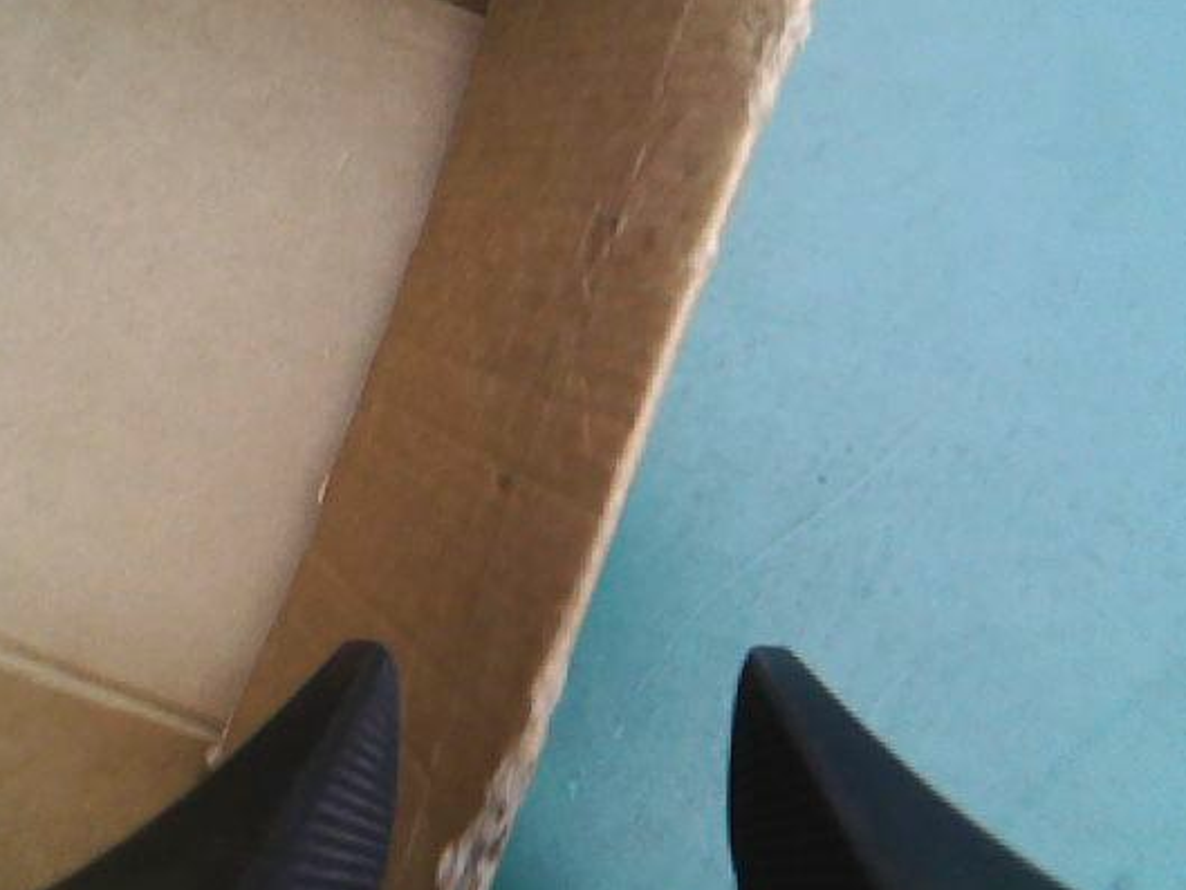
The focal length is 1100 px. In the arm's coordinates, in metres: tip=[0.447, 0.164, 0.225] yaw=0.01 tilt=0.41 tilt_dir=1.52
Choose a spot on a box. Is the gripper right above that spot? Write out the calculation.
Box: pixel (175, 438)
Going straight down, the gripper lands at: (557, 682)
Error right in the image ~ -0.085 m
Error up in the image ~ 0.035 m
Image right, in the arm's axes = (cos(yaw), sin(yaw)) = (cos(0.01), sin(0.01)) = (1.000, 0.010)
Image up, in the arm's axes = (-sin(yaw), cos(yaw)) = (-0.010, 1.000)
Move = error right * image right + error up * image up = -0.085 * (1.000, 0.010) + 0.035 * (-0.010, 1.000) = (-0.085, 0.034) m
Goal = tip + move = (0.447, 0.164) + (-0.085, 0.034) = (0.362, 0.198) m
Distance to move = sqrt((-0.085)**2 + 0.034**2) = 0.092 m
Lined up (within 0.02 m)? 0.092 >= 0.02, so no
